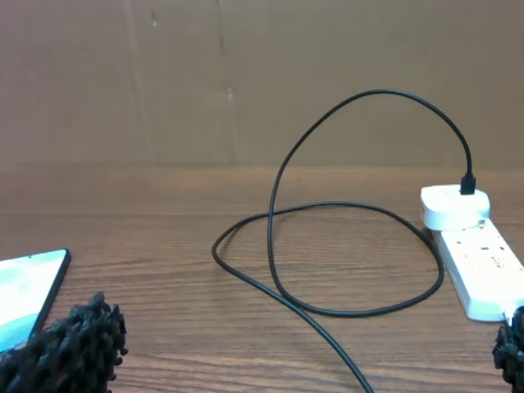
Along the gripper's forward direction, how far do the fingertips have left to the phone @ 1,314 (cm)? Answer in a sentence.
Ignoring sideways offset, the phone @ 1,314 is ahead of the fingertips along the approach axis by 18.8 cm.
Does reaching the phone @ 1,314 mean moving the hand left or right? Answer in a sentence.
Measured against the claw, the phone @ 1,314 lies left.
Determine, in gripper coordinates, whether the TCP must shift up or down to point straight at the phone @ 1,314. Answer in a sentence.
In the tool frame, pointing straight at the phone @ 1,314 requires the gripper to move down.
